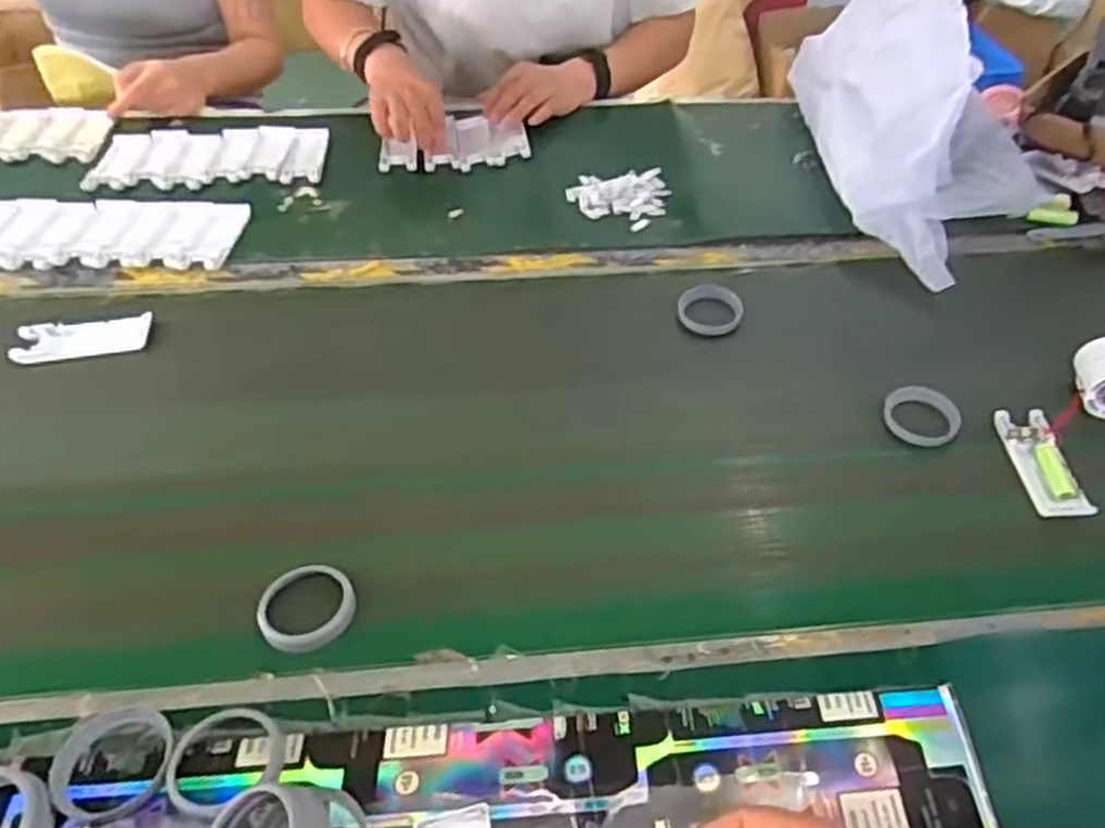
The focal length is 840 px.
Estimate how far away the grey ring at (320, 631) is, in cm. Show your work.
Opposite edges: (255, 609), (356, 609)
Physical span: about 6.7 cm
Apparent span = 356 - 255 = 101 px
Depth = focal length * physical span / apparent span = 840 * 6.7 / 101 = 55.7 cm
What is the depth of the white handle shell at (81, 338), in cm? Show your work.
Opposite edges: (9, 349), (151, 332)
Physical span: about 12.5 cm
Apparent span = sqrt((151 - 9)^2 + (349 - 332)^2) = 143 px
Depth = focal length * physical span / apparent span = 840 * 12.5 / 143 = 73.4 cm
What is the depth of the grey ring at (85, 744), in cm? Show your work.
Opposite edges: (50, 766), (168, 766)
Physical span: about 6.4 cm
Apparent span = 168 - 50 = 118 px
Depth = focal length * physical span / apparent span = 840 * 6.4 / 118 = 45.6 cm
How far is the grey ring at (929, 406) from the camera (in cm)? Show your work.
Opposite edges: (881, 417), (962, 417)
Physical span: about 6.8 cm
Apparent span = 962 - 881 = 81 px
Depth = focal length * physical span / apparent span = 840 * 6.8 / 81 = 70.5 cm
